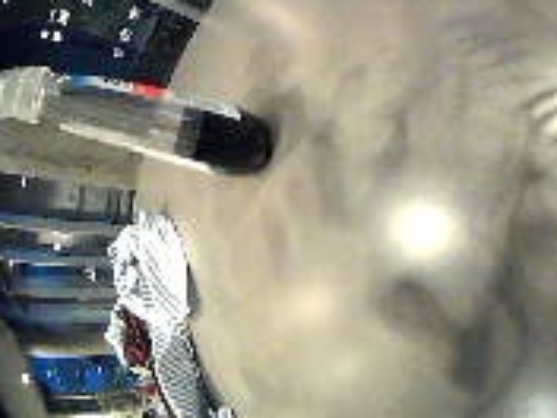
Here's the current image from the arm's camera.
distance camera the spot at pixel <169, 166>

roughly 48.5 cm

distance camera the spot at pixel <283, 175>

roughly 17.5 cm

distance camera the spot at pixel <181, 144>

roughly 15.0 cm

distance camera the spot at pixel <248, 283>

roughly 20.6 cm

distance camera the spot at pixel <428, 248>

roughly 8.8 cm

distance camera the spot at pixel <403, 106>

roughly 10.3 cm

